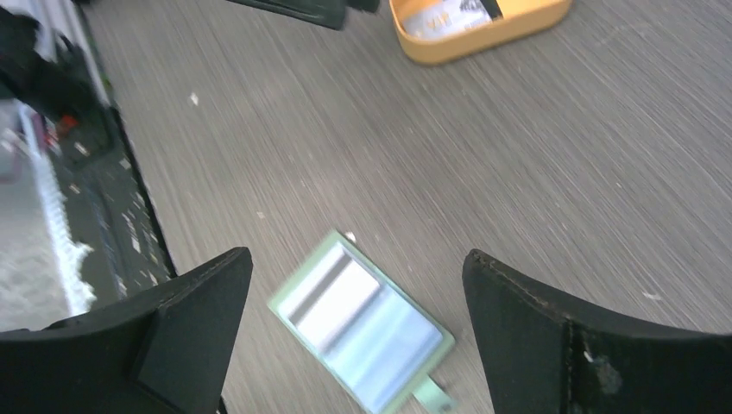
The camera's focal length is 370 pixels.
Operator: camera to pixel (399, 221) distance pls
Robot: 37.9 cm from the camera.
Operator: which of pixel (516, 119) and pixel (379, 26) does the camera see from farther away
Robot: Pixel (379, 26) is more distant.
Operator: Looking at this photo, what's the depth of pixel (550, 329)?
Robot: It's roughly 8.1 cm from the lens.
Operator: Estimate how far from the lens pixel (462, 92) is.
Robot: 40.2 cm.
Operator: Say the depth of pixel (312, 132).
Robot: Its depth is about 42.7 cm.
